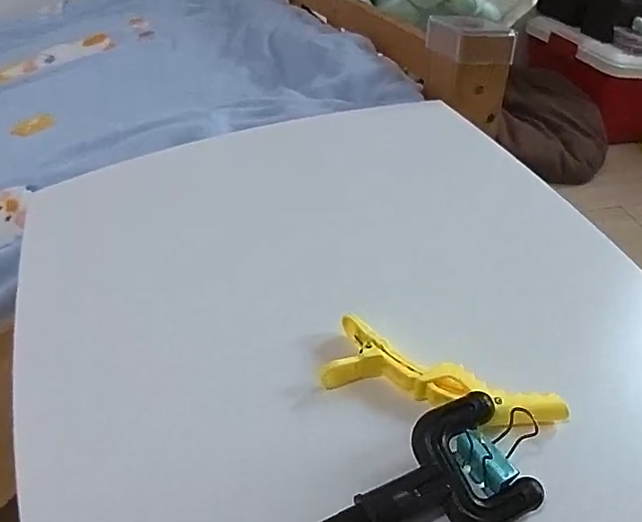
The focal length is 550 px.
Prompt: What's the camera's distance to the yellow hair clip at pixel [429, 373] (m)? Round it. Format: JSON
Response: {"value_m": 0.22}

Prompt: camera to the red cooler at pixel [625, 87] distance pls
Use m. Round it. Format: JSON
Response: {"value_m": 1.34}

Prompt: How far is it from the yellow hair clip at pixel [429, 373] over to the brown cushion at pixel [552, 121] (m)? Round it. Format: JSON
Response: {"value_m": 1.32}

Prompt: how far is it the red cooler at pixel [625, 87] to the teal binder clip at pixel [487, 463]
Use m. Round it. Format: JSON
Response: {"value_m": 1.51}

Prompt: how far is it the surface at [60, 83] to the surface at [247, 355]
Use m. Round it. Format: JSON
Response: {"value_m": 0.79}

Prompt: At what distance from the camera does the teal binder clip at pixel [487, 463] appear (m)? Round it. Format: JSON
Response: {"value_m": 0.18}

Prompt: quick check: the brown cushion at pixel [552, 121] or the surface at [60, 83] closer to cam? Format: JSON
Response: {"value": "surface at [60, 83]"}

